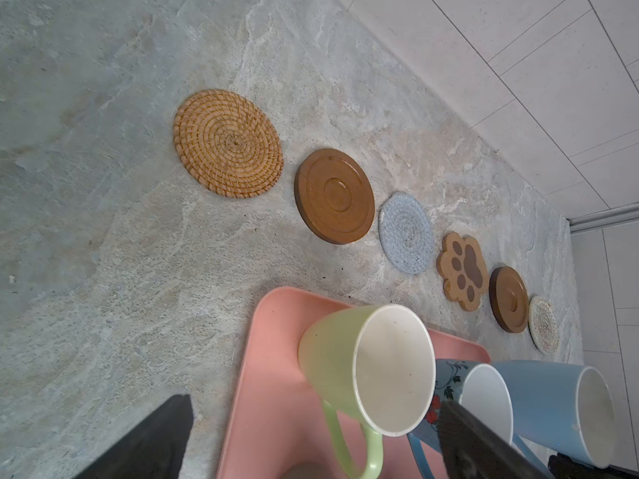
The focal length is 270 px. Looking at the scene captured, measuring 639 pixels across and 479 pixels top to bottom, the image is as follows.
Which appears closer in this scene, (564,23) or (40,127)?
(40,127)

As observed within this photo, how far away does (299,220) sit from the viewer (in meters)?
0.300

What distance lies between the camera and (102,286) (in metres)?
0.198

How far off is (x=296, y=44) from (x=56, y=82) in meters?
0.256

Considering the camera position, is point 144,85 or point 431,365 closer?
point 431,365

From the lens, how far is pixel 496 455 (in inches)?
2.48

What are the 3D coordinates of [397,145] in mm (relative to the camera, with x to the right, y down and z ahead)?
(119, -134, 421)

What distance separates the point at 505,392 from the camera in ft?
0.819

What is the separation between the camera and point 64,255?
0.628 feet

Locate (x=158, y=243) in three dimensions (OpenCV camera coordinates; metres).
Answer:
(-0.135, 0.003, 0.224)

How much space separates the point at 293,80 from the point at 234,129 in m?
0.115

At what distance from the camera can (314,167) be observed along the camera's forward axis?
0.318 meters

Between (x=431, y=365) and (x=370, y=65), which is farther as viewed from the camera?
(x=370, y=65)

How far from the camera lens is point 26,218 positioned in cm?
18.6

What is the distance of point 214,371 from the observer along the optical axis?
222 millimetres

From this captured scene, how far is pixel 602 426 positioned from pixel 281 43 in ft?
1.790

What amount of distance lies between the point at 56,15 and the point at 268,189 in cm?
20.9

